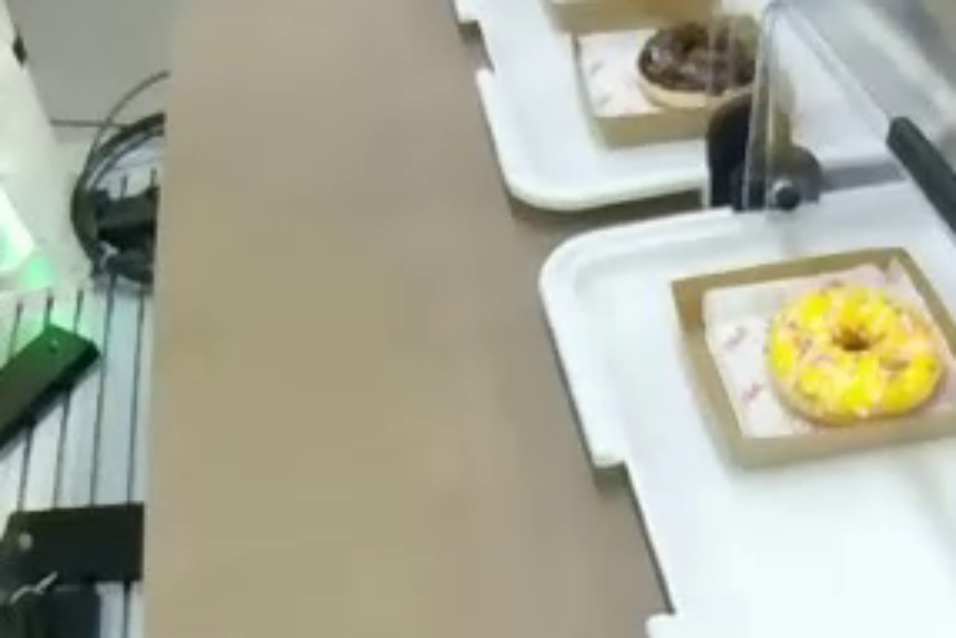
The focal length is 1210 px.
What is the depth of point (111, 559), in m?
0.783
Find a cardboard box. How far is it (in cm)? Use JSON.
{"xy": [954, 409], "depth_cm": 60.9}
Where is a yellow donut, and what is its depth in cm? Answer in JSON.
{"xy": [850, 352], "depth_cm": 63.8}
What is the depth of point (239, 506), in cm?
63.1
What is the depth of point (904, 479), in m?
0.603
